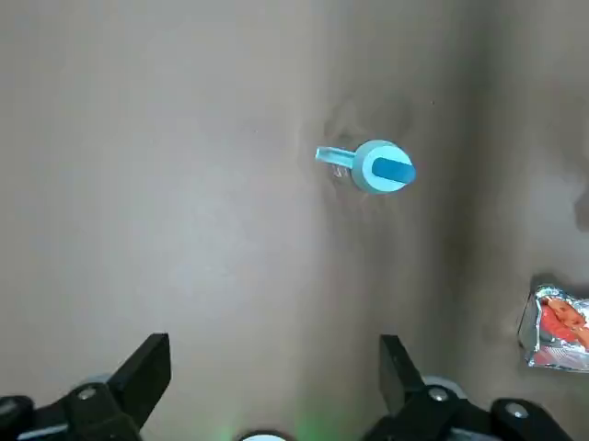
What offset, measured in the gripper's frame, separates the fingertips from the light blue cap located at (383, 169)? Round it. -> Shift 10 centimeters to the right, 8 centimeters up and 27 centimeters forward.
